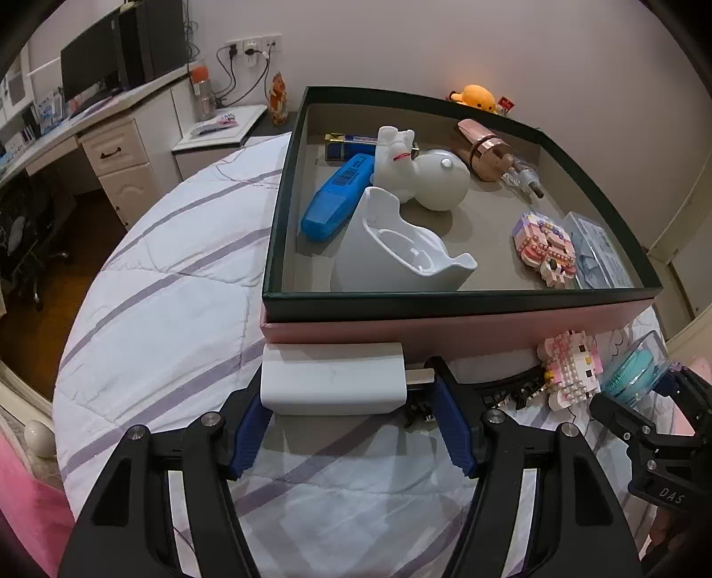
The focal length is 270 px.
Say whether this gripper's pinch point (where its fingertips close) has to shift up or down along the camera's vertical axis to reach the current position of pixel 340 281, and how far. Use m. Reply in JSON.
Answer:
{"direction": "up", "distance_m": 0.039}

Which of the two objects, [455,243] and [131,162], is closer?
[455,243]

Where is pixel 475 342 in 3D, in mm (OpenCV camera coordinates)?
(56, 22, 111)

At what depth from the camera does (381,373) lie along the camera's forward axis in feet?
0.29

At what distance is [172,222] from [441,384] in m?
0.20

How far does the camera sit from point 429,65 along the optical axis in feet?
2.67

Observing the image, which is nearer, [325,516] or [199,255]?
[325,516]

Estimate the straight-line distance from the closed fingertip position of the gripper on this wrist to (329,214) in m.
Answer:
0.08

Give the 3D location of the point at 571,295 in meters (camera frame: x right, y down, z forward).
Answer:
(0.094, 0.001, 0.088)

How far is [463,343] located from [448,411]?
35 mm

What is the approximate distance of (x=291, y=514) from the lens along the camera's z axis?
0.08 metres

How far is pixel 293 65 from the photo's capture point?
82.4 cm

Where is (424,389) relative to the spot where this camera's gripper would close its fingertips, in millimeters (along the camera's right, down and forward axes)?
(33, 7, -20)

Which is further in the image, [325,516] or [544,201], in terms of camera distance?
[544,201]

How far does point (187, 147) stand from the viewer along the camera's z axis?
2.512 ft

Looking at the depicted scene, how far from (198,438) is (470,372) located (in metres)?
0.12

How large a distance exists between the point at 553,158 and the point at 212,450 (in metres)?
0.37

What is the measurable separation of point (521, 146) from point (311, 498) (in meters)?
0.37

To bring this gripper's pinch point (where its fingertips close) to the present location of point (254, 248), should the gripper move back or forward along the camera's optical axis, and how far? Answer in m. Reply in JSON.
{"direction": "forward", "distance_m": 0.027}

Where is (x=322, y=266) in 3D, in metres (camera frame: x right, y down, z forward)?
(-0.015, -0.014, 0.151)

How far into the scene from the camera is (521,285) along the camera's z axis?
15.6 centimetres

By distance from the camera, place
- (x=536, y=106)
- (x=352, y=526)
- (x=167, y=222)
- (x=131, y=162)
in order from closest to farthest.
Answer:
(x=352, y=526) < (x=167, y=222) < (x=131, y=162) < (x=536, y=106)

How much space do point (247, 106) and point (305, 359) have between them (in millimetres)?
1275

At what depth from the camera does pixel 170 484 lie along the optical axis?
8.0 cm

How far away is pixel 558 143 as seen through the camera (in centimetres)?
100.3

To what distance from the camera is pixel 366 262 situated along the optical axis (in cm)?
10.3

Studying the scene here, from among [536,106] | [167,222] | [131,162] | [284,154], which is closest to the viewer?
[167,222]
